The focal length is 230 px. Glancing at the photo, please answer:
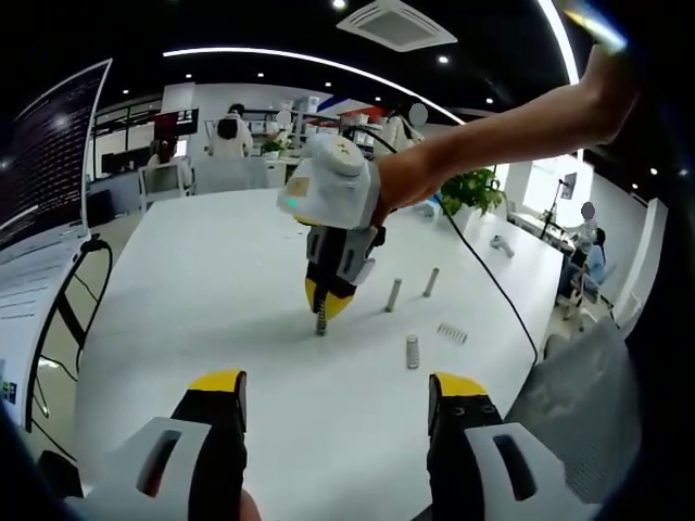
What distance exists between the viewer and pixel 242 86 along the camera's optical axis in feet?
12.209

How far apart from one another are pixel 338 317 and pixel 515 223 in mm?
3465

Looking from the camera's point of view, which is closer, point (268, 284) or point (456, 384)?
point (456, 384)

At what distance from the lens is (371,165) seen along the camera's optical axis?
0.195 m

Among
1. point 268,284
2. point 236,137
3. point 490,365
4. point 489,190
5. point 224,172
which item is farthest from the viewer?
point 236,137

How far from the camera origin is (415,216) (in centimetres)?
95.9

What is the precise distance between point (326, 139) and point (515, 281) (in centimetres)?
68.1

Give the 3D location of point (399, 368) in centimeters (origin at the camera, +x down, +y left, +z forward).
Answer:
(12.4, -7.3, 26.7)

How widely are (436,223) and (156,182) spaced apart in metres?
2.308

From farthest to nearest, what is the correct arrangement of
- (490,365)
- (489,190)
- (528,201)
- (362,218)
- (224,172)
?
(528,201), (224,172), (489,190), (490,365), (362,218)

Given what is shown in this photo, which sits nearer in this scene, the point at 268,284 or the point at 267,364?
the point at 267,364

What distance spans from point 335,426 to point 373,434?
4.0 centimetres

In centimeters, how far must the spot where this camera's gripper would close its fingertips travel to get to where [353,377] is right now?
15.1

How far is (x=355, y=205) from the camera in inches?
7.23

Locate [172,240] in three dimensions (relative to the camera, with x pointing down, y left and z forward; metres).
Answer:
(-0.079, 0.441, 0.474)

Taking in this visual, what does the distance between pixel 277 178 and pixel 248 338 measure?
2886 mm

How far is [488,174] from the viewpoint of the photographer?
2.249ft

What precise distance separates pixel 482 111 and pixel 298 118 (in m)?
4.453

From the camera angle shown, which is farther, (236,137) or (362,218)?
(236,137)

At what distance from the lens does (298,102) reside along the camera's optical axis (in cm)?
450.0

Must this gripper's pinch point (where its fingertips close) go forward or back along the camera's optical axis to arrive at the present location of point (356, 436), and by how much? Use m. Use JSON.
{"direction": "forward", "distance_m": 0.069}

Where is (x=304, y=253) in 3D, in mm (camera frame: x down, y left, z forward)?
(-39, 83, 505)

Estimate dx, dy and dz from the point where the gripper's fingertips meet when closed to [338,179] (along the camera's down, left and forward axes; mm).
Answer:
(-124, 6, 41)

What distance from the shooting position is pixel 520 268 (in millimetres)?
652

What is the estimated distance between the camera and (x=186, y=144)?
222.9 cm

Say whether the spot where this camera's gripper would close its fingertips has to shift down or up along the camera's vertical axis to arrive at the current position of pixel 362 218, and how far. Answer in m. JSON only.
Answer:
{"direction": "up", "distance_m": 0.104}

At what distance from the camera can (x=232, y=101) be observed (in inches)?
151.32
